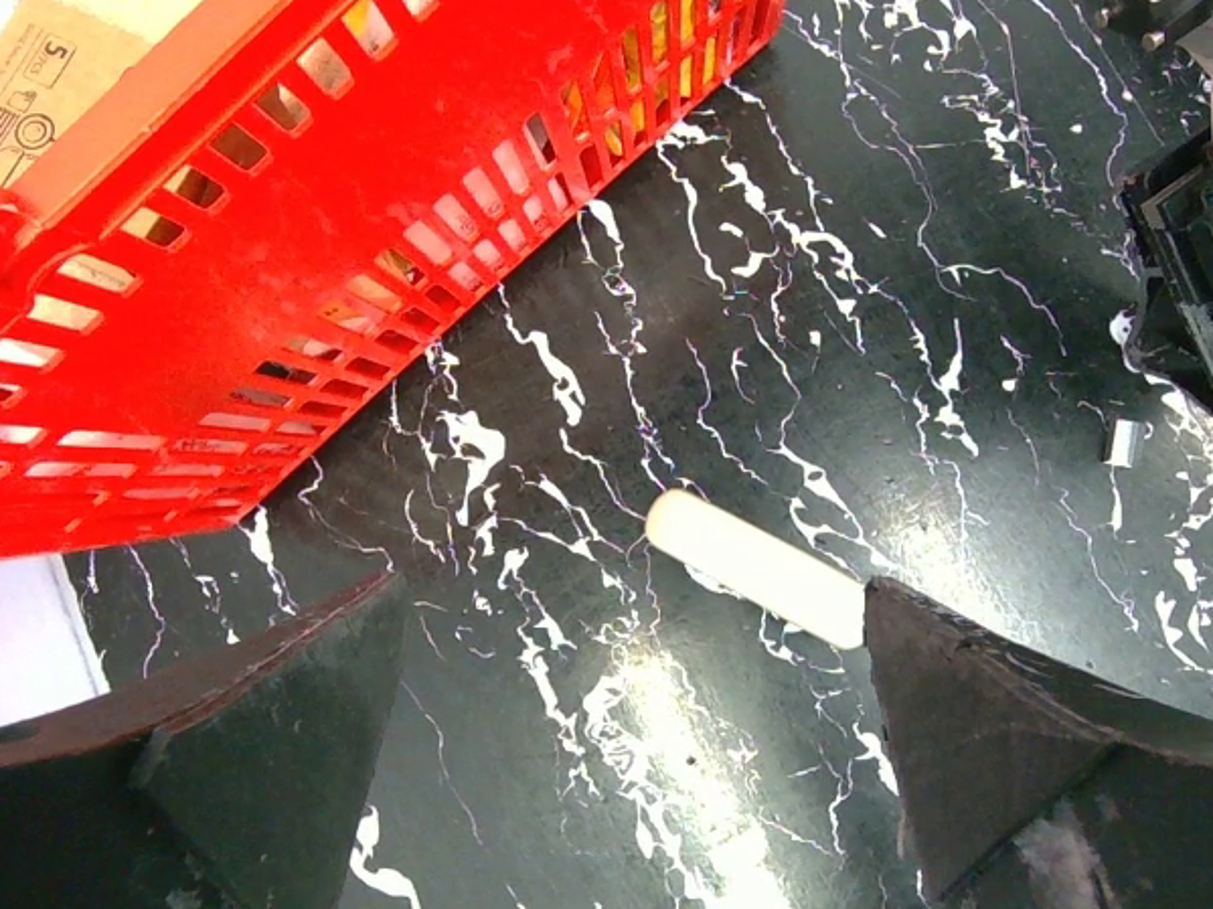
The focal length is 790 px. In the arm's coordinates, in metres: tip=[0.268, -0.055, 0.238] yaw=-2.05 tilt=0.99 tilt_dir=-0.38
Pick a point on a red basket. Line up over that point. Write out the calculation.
Red basket: at (298, 191)
Where the gripper would land: (708, 585)
Offset right in the picture ≈ -0.111 m
Offset up in the picture ≈ 0.116 m
Picture right, in the arm's axes = (cos(yaw), sin(yaw)) = (cos(-2.05), sin(-2.05)) = (-0.461, -0.887)
Picture up, in the arm's axes = (-sin(yaw), cos(yaw)) = (0.887, -0.461)
Move = offset right × picture right + offset up × picture up = -0.111 × (-0.461, -0.887) + 0.116 × (0.887, -0.461) = (0.154, 0.045) m
Target = tip + move = (0.268, -0.055) + (0.154, 0.045) = (0.422, -0.010) m
Length of the move = √(0.154² + 0.045²) = 0.160 m
Lined up already (within 0.02 m)? 0.160 ≥ 0.02, so no
